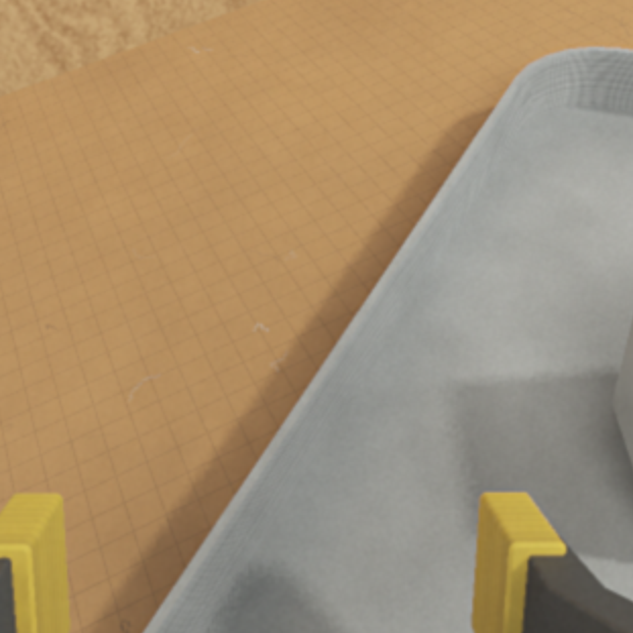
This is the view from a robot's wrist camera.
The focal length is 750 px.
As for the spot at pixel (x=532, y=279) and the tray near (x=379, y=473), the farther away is the spot at pixel (x=532, y=279).
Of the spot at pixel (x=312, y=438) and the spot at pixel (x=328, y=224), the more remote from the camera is the spot at pixel (x=328, y=224).
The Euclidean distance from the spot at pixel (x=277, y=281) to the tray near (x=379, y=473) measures 2.9 in.
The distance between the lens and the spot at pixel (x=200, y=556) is 5.7 in.
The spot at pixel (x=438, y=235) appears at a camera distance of 8.3 in.
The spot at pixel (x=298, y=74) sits 11.9 in from the camera.
